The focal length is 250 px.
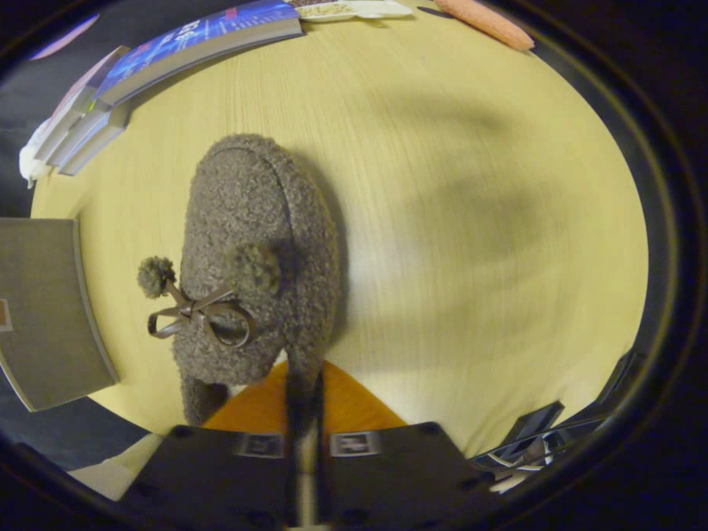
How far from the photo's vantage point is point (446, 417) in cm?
15.4

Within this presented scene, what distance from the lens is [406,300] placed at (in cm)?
15.7

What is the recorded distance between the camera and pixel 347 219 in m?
0.159

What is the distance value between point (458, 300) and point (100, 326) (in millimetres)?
384

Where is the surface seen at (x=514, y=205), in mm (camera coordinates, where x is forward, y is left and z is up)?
(149, -115, 47)

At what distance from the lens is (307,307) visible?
0.351ft

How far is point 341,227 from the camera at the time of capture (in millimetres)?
160

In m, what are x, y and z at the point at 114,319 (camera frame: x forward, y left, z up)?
(0.184, 0.262, -0.070)

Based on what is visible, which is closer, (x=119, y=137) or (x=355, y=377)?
(x=355, y=377)

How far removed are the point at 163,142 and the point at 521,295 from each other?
0.347 m

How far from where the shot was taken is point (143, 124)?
0.177 m

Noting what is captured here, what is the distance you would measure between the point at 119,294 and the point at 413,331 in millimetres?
284

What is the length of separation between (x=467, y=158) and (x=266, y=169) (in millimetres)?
134

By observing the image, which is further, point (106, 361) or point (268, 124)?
point (106, 361)

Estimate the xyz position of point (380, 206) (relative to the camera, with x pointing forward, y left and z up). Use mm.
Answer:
(157, -18, 43)

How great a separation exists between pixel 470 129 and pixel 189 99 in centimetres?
27.2

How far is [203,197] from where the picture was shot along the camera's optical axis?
107mm

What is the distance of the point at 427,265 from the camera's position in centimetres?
15.5

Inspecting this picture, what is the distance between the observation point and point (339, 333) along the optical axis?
161 mm

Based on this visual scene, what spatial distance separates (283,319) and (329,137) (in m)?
0.143

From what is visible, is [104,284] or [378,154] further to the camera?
[104,284]
